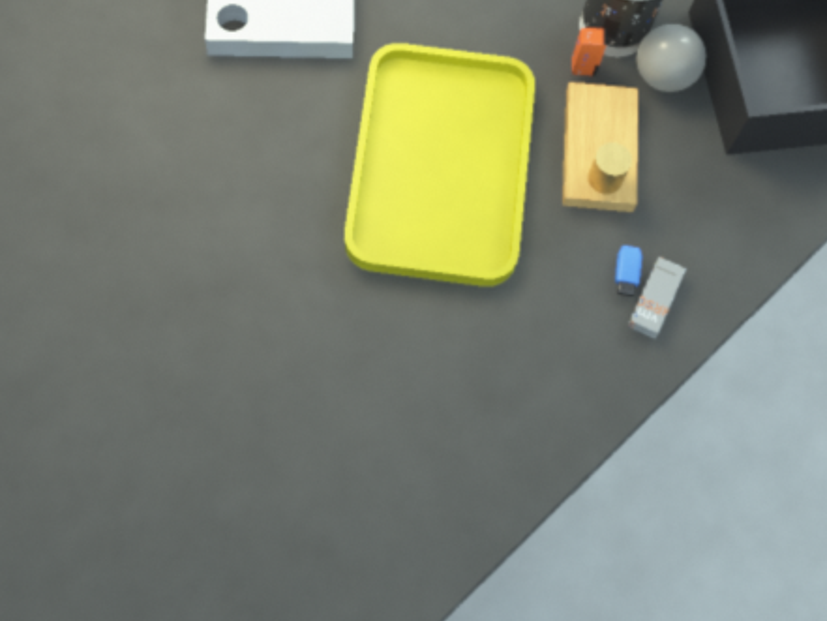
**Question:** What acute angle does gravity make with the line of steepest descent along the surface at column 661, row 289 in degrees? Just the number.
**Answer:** 90

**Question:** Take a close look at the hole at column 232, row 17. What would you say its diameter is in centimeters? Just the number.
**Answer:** 2.8

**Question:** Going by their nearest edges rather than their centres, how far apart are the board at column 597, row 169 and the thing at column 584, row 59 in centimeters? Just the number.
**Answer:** 1.7

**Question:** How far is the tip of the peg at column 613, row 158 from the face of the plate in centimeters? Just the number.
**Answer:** 3.6

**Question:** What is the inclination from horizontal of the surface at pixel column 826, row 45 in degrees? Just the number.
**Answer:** 0

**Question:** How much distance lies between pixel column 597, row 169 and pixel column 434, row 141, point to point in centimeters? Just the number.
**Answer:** 14.1

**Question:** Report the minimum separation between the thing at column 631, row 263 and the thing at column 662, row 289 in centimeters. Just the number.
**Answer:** 0.5

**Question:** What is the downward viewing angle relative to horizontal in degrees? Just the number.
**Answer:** 69

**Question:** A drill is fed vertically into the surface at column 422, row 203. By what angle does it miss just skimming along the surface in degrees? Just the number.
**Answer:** 90

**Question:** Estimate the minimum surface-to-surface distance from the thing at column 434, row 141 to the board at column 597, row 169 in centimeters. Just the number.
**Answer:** 3.0

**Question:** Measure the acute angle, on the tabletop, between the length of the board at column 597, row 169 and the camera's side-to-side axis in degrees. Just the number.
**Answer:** 86

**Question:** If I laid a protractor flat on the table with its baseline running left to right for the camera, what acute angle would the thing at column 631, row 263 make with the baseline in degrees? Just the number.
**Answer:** 80

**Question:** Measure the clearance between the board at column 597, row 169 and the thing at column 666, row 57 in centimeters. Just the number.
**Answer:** 0.9

